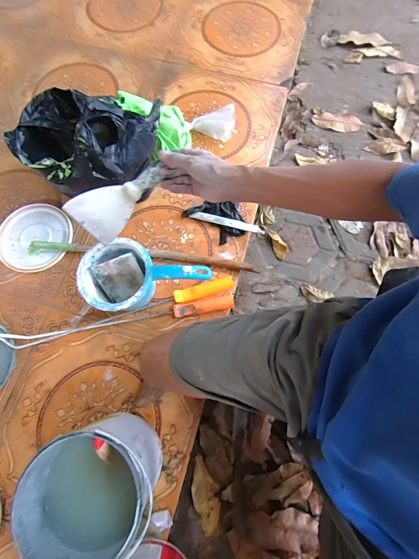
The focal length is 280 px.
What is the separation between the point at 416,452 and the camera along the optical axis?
9.59 inches

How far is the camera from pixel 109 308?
1.737ft

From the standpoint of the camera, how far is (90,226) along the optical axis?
0.477 m

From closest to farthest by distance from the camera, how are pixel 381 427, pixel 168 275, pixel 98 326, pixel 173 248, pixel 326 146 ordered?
pixel 381 427 < pixel 168 275 < pixel 98 326 < pixel 173 248 < pixel 326 146

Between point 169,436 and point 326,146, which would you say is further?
point 326,146

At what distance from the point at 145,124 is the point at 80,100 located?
0.123 meters

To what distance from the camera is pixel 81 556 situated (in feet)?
1.354

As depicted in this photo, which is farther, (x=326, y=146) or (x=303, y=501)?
(x=326, y=146)

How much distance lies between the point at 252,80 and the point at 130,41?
421 millimetres

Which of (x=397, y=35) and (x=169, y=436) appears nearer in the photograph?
(x=169, y=436)

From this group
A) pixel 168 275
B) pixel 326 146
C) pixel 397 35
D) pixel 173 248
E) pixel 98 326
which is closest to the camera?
pixel 168 275

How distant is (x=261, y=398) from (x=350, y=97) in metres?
0.907

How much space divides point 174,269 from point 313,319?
27.3 cm

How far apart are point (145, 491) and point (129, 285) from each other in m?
0.371

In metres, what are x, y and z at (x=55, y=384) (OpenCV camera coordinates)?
(-0.332, 0.228, 0.603)

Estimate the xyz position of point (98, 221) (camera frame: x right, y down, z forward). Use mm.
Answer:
(-190, -98, 476)

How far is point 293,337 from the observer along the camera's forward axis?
422 mm

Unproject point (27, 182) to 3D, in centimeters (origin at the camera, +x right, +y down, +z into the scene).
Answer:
(-48.6, -25.8, 75.0)

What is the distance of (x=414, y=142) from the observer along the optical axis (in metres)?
0.792

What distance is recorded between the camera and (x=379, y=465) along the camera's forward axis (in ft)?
0.892

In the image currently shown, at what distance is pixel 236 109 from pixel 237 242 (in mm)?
405

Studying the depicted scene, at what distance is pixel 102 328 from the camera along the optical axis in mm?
631

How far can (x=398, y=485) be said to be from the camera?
257mm
